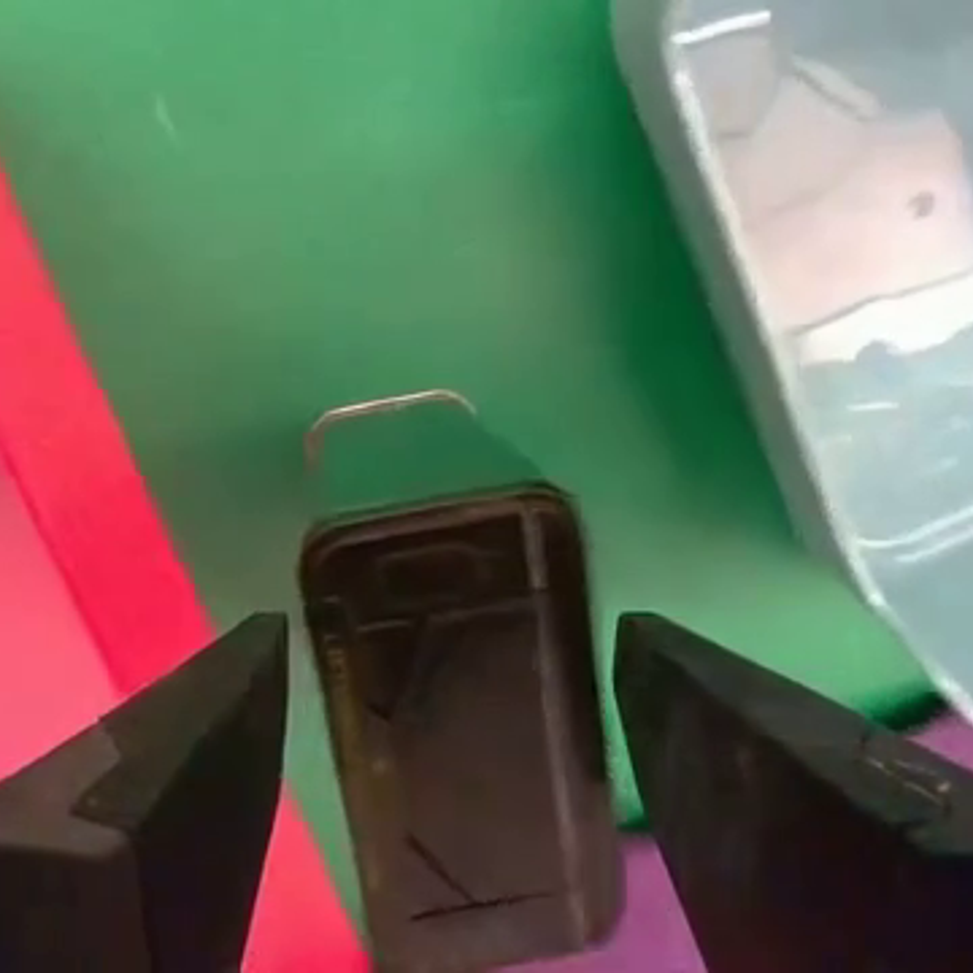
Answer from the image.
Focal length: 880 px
measured fingertip distance to the upright dark tin at pixel column 455, row 687 - 0.2 inches
